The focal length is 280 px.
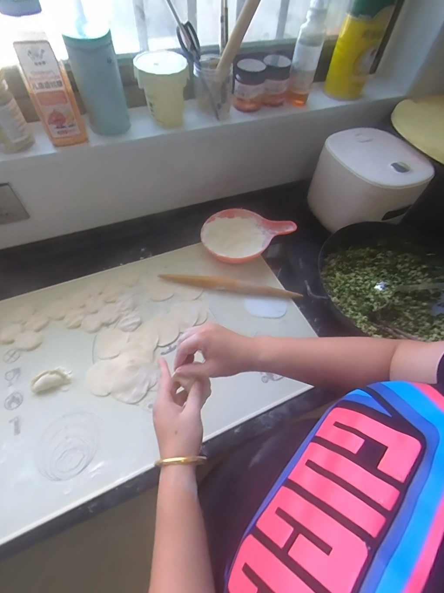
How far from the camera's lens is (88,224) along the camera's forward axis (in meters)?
0.729

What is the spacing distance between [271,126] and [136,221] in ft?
1.458

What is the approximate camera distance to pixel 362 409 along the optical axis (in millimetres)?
234

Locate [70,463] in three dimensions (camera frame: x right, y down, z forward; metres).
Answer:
(-0.251, 0.277, 0.461)

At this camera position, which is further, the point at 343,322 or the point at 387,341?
the point at 343,322

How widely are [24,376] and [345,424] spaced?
0.572 metres

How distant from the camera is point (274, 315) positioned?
0.629 metres

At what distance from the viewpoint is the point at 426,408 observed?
0.676ft

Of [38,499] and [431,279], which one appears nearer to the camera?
[38,499]

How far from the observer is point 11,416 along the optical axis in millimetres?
496

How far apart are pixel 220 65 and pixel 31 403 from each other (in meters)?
0.764

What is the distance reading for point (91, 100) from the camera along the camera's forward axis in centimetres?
55.3

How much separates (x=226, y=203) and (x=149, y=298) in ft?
1.302

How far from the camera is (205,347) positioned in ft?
1.139

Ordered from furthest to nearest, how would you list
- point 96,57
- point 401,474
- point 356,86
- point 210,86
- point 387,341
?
point 356,86, point 210,86, point 96,57, point 387,341, point 401,474

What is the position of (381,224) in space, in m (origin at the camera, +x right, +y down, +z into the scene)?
(0.387, -0.175, 0.674)

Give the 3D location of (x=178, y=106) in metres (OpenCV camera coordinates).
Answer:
(-0.091, -0.396, 0.579)

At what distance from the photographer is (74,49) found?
1.602 feet

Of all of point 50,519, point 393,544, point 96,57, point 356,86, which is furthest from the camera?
point 356,86

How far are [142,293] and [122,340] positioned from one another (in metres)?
0.124

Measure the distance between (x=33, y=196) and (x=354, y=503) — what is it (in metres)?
0.746

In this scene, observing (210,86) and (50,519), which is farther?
(210,86)

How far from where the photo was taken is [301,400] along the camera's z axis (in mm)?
529
